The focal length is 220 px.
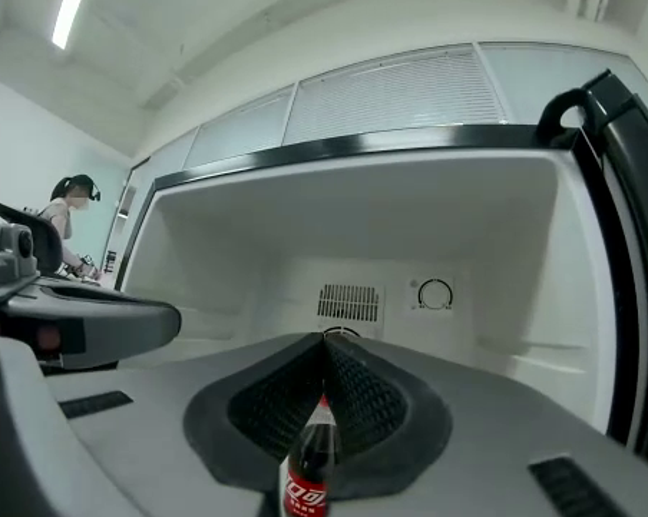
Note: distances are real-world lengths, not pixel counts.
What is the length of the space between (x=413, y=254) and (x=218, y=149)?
1.605m

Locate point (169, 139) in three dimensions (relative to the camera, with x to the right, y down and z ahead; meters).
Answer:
(-1.731, -1.261, 1.878)

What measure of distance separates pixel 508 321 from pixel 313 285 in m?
0.253

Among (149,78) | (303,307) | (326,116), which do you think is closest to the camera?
(303,307)

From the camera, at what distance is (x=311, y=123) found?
3.318 ft

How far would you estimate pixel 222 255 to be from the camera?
0.297 meters

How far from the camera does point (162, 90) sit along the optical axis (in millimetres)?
2144

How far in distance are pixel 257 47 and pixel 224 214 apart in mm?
2559

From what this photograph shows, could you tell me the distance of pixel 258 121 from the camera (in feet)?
4.007

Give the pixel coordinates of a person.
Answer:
(63,212)

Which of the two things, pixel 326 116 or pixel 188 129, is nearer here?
pixel 326 116

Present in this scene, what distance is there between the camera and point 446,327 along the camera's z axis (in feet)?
0.841

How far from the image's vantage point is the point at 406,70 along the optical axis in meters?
0.815

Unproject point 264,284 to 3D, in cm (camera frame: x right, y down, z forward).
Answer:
(-10.2, 4.6, 36.9)

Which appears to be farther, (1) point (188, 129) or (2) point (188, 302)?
(1) point (188, 129)

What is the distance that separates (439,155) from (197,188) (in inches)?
7.89

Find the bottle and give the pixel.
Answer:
(306, 483)

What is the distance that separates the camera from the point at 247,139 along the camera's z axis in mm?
1224

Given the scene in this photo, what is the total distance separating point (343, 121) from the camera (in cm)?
92.7
